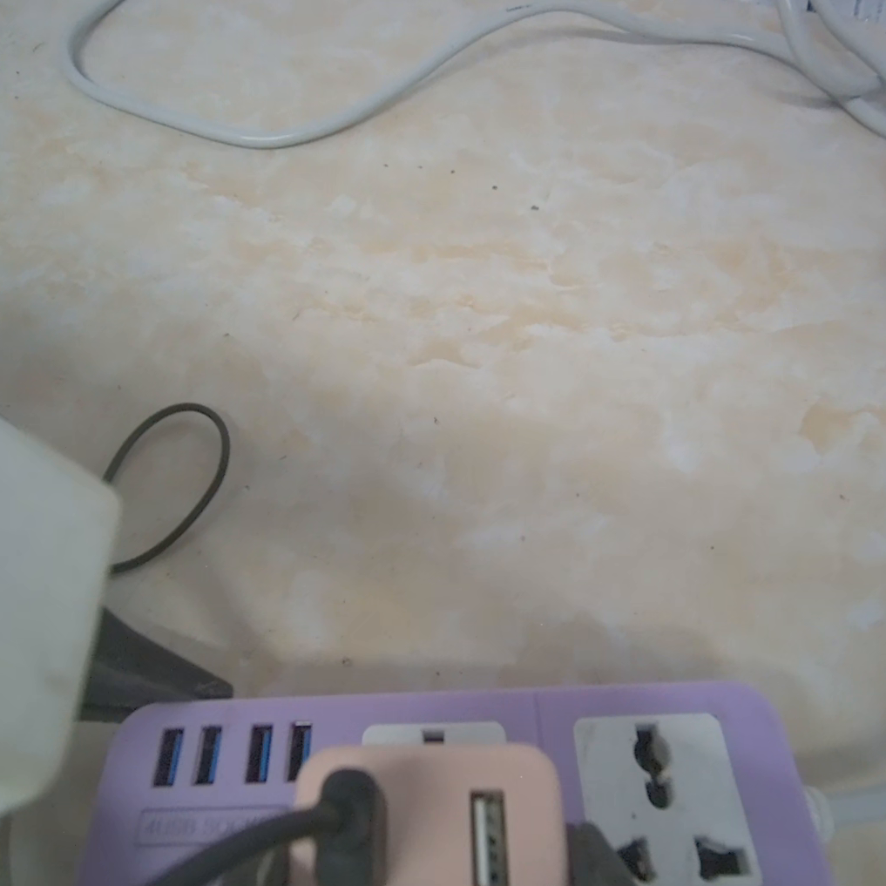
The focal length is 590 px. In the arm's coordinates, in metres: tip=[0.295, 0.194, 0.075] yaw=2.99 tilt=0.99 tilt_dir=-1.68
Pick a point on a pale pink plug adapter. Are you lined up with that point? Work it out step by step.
Pale pink plug adapter: at (477, 844)
Where the gripper would land if lowered vertically: (429, 825)
Offset right in the image ≈ 0.008 m
Offset up in the image ≈ -0.003 m
Image right, in the arm's axes = (cos(yaw), sin(yaw)) = (cos(2.99), sin(2.99)) = (-0.989, 0.151)
Image up, in the arm's axes = (-sin(yaw), cos(yaw)) = (-0.151, -0.989)
Move = offset right * image right + offset up * image up = 0.008 * (-0.989, 0.151) + (-0.003) * (-0.151, -0.989) = (-0.007, 0.004) m
Target = tip + move = (0.295, 0.194) + (-0.007, 0.004) = (0.288, 0.198) m
Length of the move = sqrt((-0.007)^2 + 0.004^2) = 0.008 m
Lined up (within 0.02 m)? 0.008 < 0.02, so yes
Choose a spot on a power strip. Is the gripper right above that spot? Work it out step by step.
Power strip: at (675, 757)
Where the gripper would land if lowered vertically: (429, 825)
Offset right in the image ≈ 0.049 m
Offset up in the image ≈ 0.012 m
Image right, in the arm's axes = (cos(yaw), sin(yaw)) = (cos(2.99), sin(2.99)) = (-0.989, 0.151)
Image up, in the arm's axes = (-sin(yaw), cos(yaw)) = (-0.151, -0.989)
Move = offset right * image right + offset up * image up = 0.049 * (-0.989, 0.151) + 0.012 * (-0.151, -0.989) = (-0.050, -0.004) m
Target = tip + move = (0.295, 0.194) + (-0.050, -0.004) = (0.245, 0.190) m
Length of the move = sqrt((-0.050)^2 + (-0.004)^2) = 0.050 m
Lined up (within 0.02 m)? 0.050 >= 0.02, so no
